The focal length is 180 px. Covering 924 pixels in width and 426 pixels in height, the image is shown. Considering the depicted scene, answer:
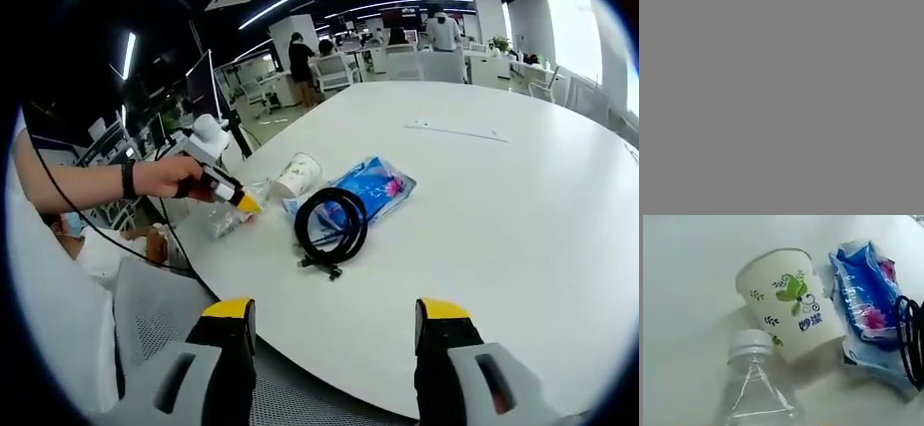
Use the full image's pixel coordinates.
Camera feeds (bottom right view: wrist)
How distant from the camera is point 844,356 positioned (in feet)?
0.49

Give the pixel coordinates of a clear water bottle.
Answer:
(757,404)

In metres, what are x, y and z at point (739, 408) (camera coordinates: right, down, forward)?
(-0.022, 0.044, 0.084)

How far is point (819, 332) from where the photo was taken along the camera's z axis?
0.12 m

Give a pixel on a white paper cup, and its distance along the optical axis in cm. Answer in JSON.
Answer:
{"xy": [791, 304], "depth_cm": 12.4}

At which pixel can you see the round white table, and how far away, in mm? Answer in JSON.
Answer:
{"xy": [656, 299], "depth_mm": 169}

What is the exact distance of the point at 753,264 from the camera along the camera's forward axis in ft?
0.45

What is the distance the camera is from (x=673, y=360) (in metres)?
0.14

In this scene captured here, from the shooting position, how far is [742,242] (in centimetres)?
24.8

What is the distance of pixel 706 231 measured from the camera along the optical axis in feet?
0.84

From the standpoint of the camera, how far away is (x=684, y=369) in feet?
0.45

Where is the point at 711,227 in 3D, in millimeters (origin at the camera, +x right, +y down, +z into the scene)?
(-115, -161, 265)

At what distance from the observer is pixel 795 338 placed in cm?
12.1

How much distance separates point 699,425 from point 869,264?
0.25 metres

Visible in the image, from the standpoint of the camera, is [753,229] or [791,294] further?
[753,229]

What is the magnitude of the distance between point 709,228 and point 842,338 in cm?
27.0

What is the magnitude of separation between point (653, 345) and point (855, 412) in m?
0.20

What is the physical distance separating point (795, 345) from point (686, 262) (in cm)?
18.5

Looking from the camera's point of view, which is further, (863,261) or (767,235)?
(767,235)

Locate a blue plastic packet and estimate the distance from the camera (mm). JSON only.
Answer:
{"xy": [865, 304], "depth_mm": 191}

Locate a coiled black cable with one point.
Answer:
[917,339]

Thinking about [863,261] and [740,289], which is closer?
[740,289]
